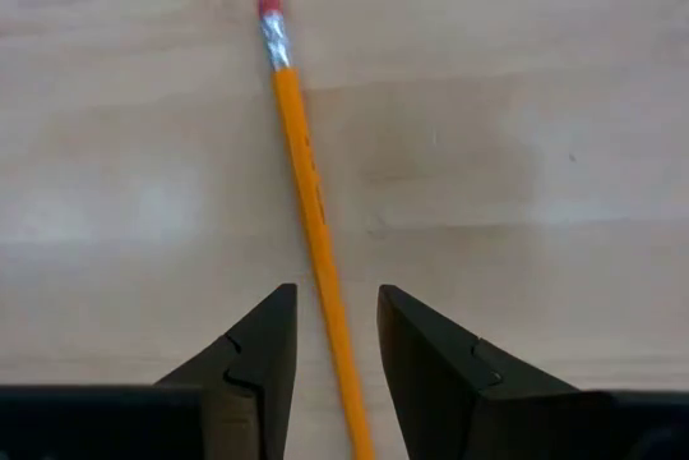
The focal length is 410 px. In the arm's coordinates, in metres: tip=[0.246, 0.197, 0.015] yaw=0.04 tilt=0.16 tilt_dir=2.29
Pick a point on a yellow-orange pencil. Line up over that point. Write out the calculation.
Yellow-orange pencil: pixel (285, 77)
Where the gripper would land: (346, 270)
Offset right in the image: about -0.019 m
Offset up in the image: about 0.062 m
Image right, in the arm's axes = (cos(yaw), sin(yaw)) = (cos(0.04), sin(0.04)) = (0.999, 0.040)
Image up, in the arm's axes = (-sin(yaw), cos(yaw)) = (-0.040, 0.999)
Move = offset right * image right + offset up * image up = -0.019 * (0.999, 0.040) + 0.062 * (-0.040, 0.999) = (-0.021, 0.061) m
Target = tip + move = (0.246, 0.197) + (-0.021, 0.061) = (0.225, 0.258) m
Length of the move = sqrt((-0.021)^2 + 0.061^2) = 0.065 m
Lined up to begin with (within 0.02 m)? 0.065 >= 0.02, so no
